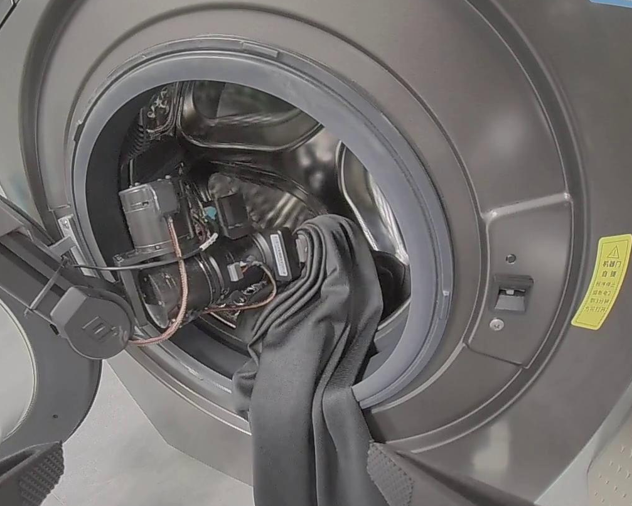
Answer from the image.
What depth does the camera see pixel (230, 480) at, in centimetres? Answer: 50.1
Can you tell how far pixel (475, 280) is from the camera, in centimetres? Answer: 17.8
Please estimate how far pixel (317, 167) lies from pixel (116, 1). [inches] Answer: 13.3
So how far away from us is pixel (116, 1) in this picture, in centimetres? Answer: 14.1
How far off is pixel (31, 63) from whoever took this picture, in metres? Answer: 0.168
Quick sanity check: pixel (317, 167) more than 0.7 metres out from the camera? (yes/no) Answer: No
